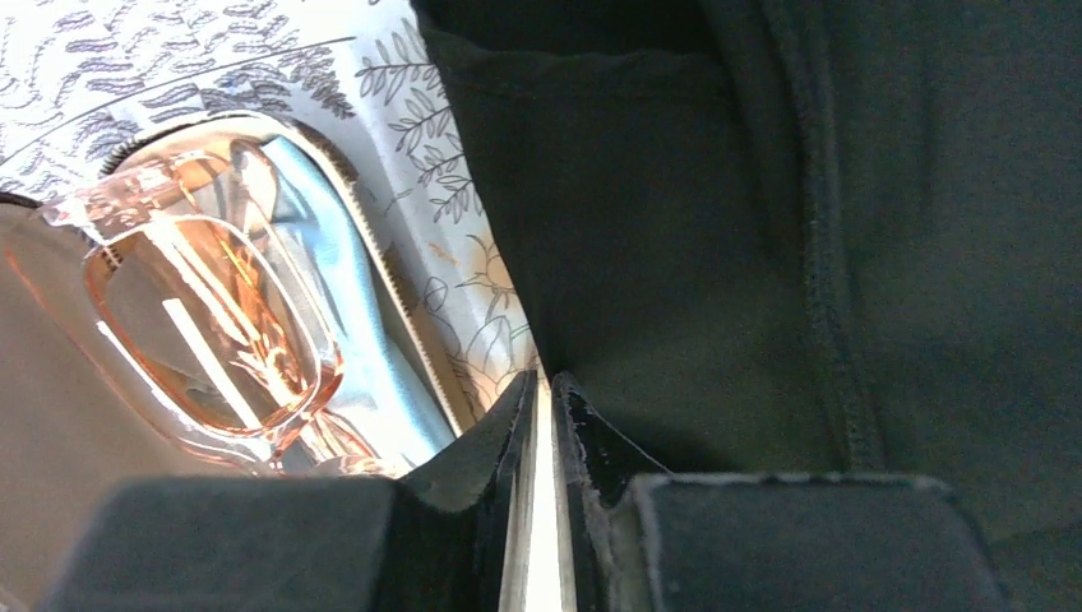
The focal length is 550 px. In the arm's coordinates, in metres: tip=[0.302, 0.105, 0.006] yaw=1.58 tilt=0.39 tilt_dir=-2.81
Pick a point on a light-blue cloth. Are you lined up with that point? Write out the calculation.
Light-blue cloth: at (380, 388)
Where the gripper would land: (543, 380)
Error right in the image ~ -0.042 m
Error up in the image ~ 0.001 m
Image right, in the arm's axes = (cos(yaw), sin(yaw)) = (cos(1.58), sin(1.58)) = (-0.009, 1.000)
Image up, in the arm's axes = (-sin(yaw), cos(yaw)) = (-1.000, -0.009)
Move = error right * image right + error up * image up = -0.042 * (-0.009, 1.000) + 0.001 * (-1.000, -0.009) = (-0.001, -0.042) m
Goal = tip + move = (0.302, 0.105) + (-0.001, -0.042) = (0.301, 0.063) m
Distance to move = sqrt((-0.001)**2 + (-0.042)**2) = 0.042 m
Lined up (within 0.02 m)? 0.042 >= 0.02, so no
